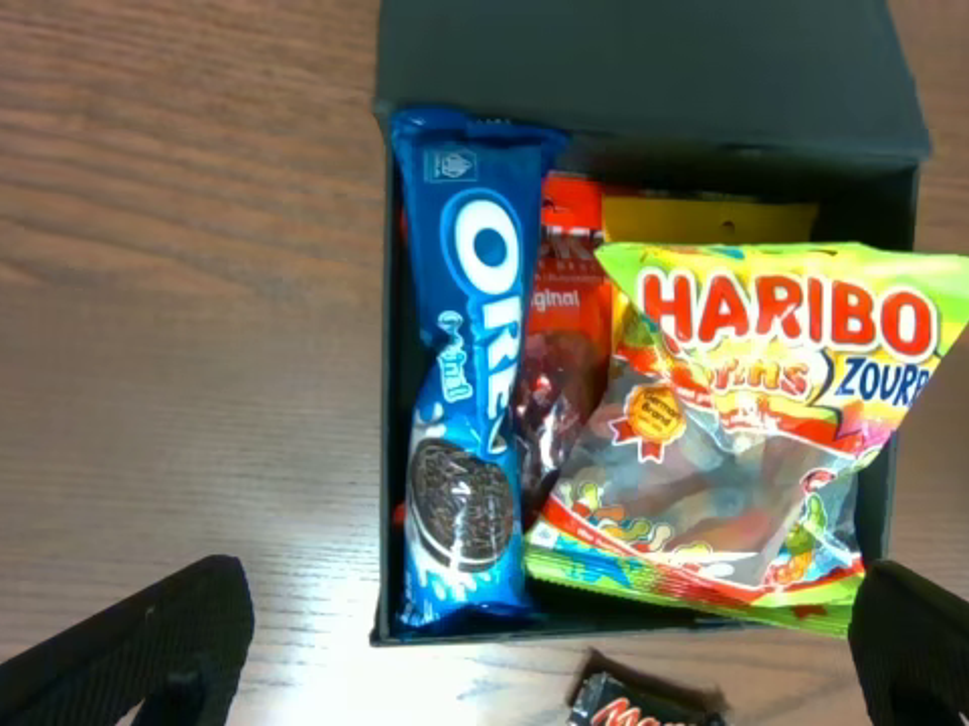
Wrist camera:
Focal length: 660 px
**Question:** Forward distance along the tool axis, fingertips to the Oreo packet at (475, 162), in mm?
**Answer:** 144 millimeters

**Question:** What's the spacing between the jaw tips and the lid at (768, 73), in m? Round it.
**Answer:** 0.21 meters

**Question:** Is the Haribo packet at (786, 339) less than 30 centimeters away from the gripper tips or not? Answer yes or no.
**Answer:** yes

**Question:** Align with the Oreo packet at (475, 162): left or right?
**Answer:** left

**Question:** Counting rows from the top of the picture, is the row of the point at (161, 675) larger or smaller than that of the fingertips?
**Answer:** larger

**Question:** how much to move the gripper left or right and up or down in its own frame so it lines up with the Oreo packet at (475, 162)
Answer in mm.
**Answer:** 22 millimeters to the left, 38 millimeters up

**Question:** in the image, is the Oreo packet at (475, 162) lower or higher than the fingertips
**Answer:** higher

